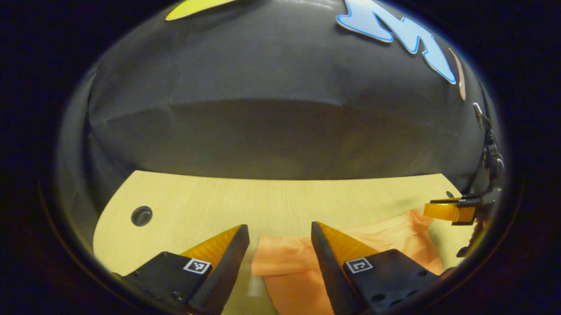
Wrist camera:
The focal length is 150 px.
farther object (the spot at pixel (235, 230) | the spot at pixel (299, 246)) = the spot at pixel (299, 246)
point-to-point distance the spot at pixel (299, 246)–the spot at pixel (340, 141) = 229 mm
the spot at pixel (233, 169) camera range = 311 mm
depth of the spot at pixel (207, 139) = 264 mm
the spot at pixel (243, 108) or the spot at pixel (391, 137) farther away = the spot at pixel (391, 137)
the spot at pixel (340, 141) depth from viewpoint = 282 mm
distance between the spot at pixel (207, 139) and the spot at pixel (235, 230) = 210 mm
